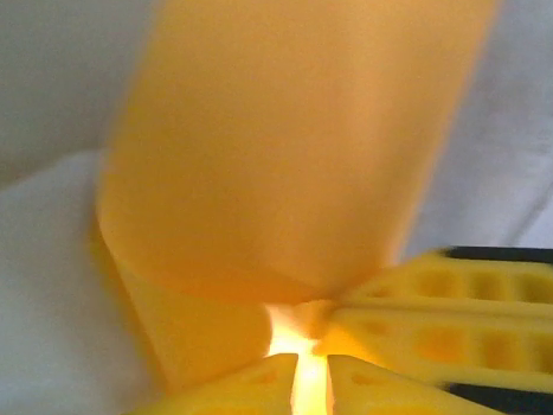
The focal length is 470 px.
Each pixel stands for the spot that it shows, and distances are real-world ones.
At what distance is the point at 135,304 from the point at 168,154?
2.5 centimetres

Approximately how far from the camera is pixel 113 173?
0.220 ft

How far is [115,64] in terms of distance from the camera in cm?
6.3

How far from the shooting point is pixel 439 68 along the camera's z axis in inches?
5.12

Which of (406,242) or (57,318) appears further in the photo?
(406,242)

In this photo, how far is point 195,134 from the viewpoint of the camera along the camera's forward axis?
0.075 m

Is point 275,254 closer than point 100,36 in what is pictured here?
No

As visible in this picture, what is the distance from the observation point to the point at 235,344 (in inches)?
3.85

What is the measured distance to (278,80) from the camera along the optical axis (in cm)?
8.5

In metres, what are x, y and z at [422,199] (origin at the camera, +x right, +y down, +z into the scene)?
(0.047, -0.002, 0.147)

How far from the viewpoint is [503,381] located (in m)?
0.088

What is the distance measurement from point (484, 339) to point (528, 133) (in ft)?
0.511

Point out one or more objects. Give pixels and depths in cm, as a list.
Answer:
- thin bright orange paper sheet [294,96]: 9.0 cm

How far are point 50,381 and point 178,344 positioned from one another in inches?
0.87

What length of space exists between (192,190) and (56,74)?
0.090 feet

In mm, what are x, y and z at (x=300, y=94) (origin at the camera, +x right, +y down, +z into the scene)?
(5, -22, 91)

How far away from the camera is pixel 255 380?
0.079 meters

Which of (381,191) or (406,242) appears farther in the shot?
(406,242)
